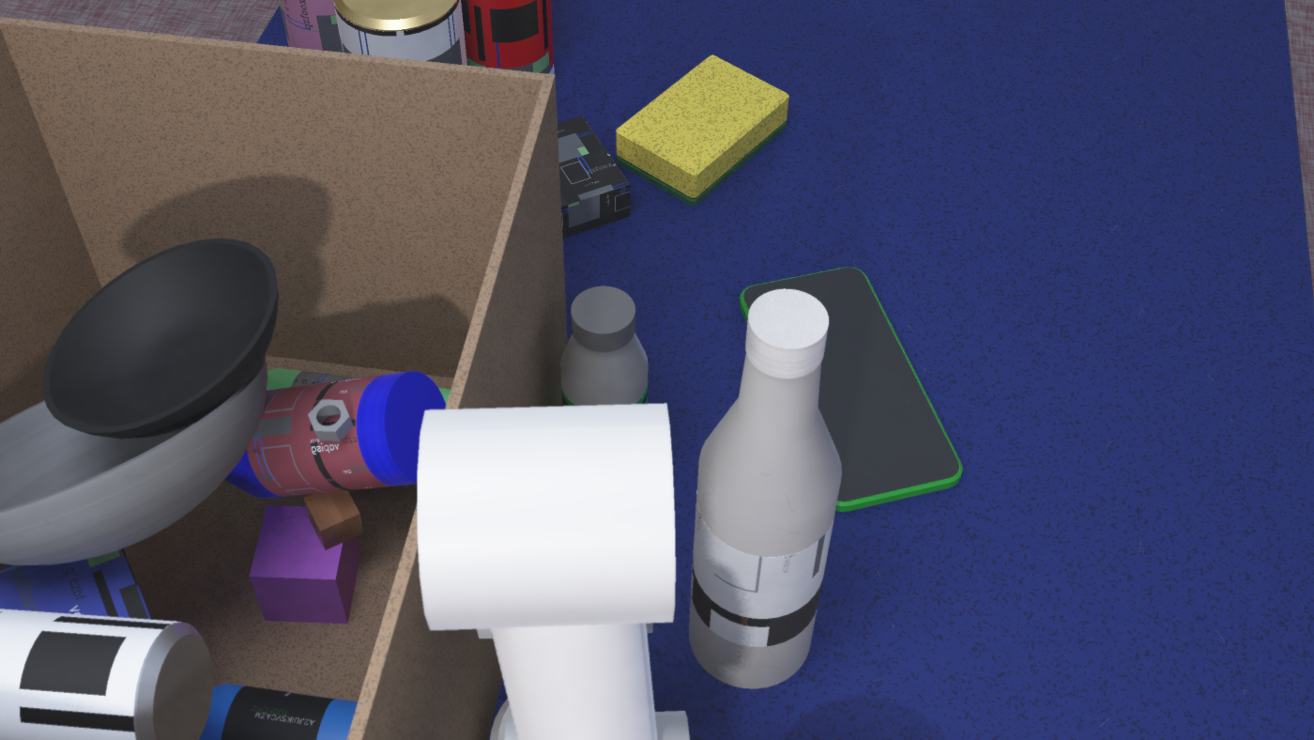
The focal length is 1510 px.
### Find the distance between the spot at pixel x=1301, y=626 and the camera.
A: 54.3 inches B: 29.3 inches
B

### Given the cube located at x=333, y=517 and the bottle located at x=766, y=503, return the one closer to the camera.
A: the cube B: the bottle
B

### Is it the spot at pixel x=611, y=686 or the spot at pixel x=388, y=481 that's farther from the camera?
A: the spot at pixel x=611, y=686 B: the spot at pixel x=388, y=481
B

